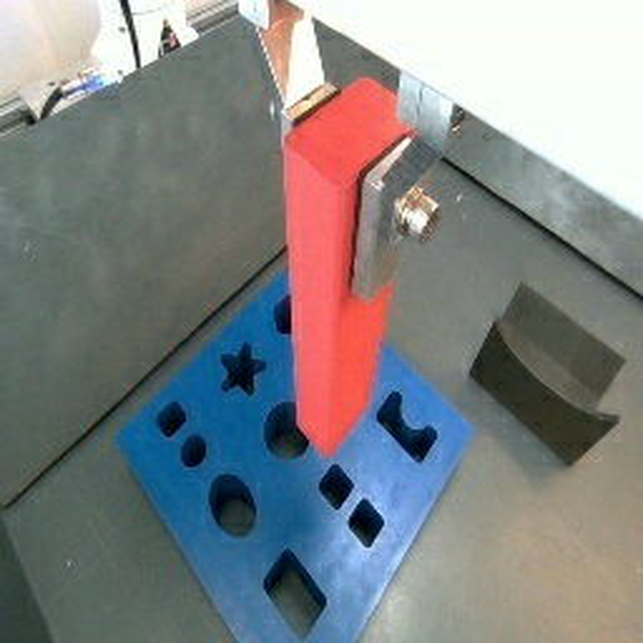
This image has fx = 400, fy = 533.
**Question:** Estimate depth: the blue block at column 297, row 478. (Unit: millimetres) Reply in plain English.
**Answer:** The depth of the blue block at column 297, row 478 is 334 millimetres.

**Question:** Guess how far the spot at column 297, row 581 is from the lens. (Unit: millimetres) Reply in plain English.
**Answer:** Looking through the camera, the spot at column 297, row 581 is about 339 millimetres away.

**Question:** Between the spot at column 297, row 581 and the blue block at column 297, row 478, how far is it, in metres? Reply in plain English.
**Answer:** The blue block at column 297, row 478 and the spot at column 297, row 581 sit about 0.069 metres from each other.

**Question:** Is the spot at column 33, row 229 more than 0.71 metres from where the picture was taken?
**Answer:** No

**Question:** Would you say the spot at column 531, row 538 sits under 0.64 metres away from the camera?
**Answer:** Yes

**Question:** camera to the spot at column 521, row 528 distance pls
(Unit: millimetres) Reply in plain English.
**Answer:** Looking through the camera, the spot at column 521, row 528 is about 368 millimetres away.

